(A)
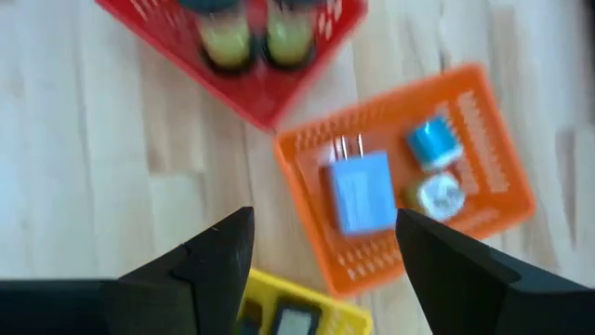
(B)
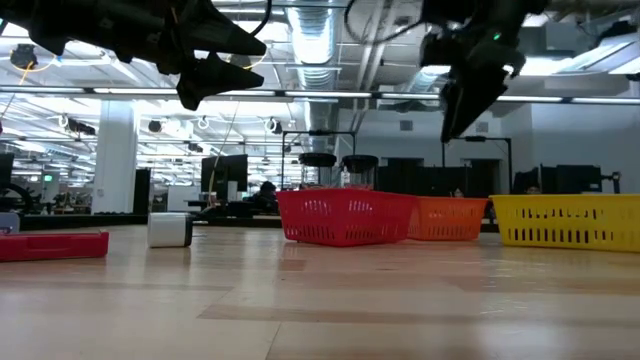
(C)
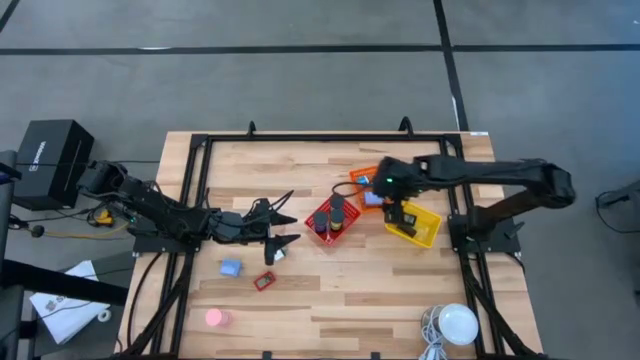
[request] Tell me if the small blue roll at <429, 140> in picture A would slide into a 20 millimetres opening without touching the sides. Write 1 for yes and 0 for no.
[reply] 0
